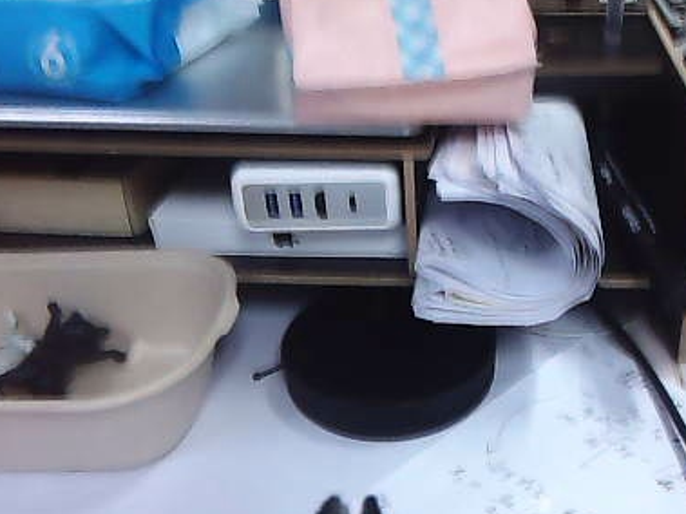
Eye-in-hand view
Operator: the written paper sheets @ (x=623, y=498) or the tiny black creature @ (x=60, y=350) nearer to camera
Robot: the written paper sheets
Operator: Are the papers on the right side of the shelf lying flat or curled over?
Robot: The papers are curled over into a loose roll.
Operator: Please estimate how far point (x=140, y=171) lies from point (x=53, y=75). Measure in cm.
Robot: roughly 6.8 cm
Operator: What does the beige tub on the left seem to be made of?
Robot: Plastic
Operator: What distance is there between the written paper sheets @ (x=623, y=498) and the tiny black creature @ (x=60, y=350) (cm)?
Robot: roughly 25.7 cm
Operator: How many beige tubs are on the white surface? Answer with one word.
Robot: One
